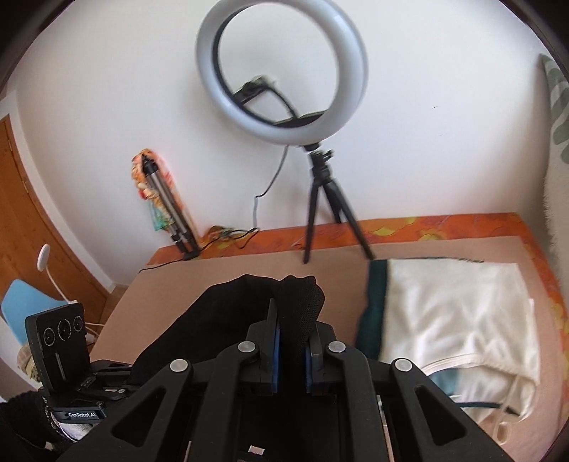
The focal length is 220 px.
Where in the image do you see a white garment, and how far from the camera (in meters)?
[459, 320], 0.178 meters

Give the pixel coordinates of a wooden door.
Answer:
(21, 213)

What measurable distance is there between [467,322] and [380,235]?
0.871ft

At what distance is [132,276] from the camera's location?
1081 mm

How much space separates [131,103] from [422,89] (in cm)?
64.0

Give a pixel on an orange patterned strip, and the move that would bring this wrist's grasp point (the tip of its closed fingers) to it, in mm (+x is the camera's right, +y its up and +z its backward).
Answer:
[445, 226], offset (327, 82, -241)

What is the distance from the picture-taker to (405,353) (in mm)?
184

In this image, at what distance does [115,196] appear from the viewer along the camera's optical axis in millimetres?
614

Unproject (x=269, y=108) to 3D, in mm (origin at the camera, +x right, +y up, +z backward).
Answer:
(-32, 251, -334)

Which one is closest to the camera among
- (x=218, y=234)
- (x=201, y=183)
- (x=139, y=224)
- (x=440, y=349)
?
(x=440, y=349)

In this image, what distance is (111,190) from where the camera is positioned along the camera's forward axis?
0.596 m

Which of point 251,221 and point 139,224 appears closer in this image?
point 251,221

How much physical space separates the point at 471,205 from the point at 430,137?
190 millimetres

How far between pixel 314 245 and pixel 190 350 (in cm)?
35.2

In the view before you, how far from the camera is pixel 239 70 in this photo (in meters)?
0.288

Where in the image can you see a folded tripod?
[171, 213]

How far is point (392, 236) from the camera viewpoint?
40.3 cm

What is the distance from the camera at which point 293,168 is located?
0.423 m

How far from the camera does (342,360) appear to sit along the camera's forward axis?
0.221 feet

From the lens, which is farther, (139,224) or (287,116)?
(139,224)

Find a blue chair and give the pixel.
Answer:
(25, 306)

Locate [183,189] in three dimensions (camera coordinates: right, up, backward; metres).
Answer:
(-0.279, 0.157, -0.523)

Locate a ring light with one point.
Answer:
(283, 71)
